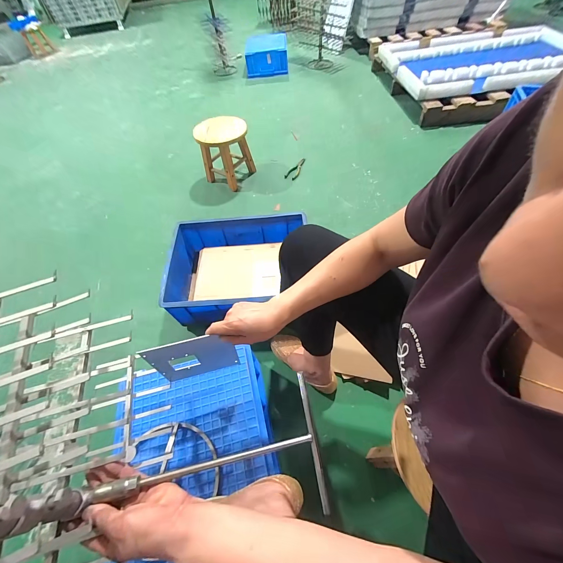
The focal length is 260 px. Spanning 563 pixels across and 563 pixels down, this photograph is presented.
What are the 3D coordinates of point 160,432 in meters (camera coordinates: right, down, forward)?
(-0.284, 0.353, 0.609)

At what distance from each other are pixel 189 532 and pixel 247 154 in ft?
4.885

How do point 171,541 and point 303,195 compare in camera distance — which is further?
point 303,195

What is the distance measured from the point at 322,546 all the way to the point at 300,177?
4.961ft

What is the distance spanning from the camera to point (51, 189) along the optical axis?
4.950 feet

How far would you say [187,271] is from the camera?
105.8 cm

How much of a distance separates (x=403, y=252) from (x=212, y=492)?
607mm

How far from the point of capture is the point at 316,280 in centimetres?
44.7

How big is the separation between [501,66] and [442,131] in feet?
2.288

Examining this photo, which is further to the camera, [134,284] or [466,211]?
[134,284]

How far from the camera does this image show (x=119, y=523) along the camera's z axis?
0.286m

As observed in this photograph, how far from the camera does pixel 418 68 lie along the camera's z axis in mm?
2067

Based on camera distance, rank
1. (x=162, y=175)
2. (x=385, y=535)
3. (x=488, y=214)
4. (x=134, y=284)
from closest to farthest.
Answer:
(x=488, y=214), (x=385, y=535), (x=134, y=284), (x=162, y=175)

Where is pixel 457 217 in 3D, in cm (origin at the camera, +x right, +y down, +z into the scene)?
(15.8, -5.7, 23.4)

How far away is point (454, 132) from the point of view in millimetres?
1615

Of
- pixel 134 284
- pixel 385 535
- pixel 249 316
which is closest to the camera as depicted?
pixel 249 316

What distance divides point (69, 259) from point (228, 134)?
1.061 m

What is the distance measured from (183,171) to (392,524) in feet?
6.281

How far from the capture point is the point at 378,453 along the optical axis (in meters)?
0.637

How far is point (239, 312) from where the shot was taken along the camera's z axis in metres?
0.444

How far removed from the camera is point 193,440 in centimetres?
60.0

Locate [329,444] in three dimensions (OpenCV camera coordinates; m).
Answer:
(0.134, 0.453, 0.724)

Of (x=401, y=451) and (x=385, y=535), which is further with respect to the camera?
(x=385, y=535)
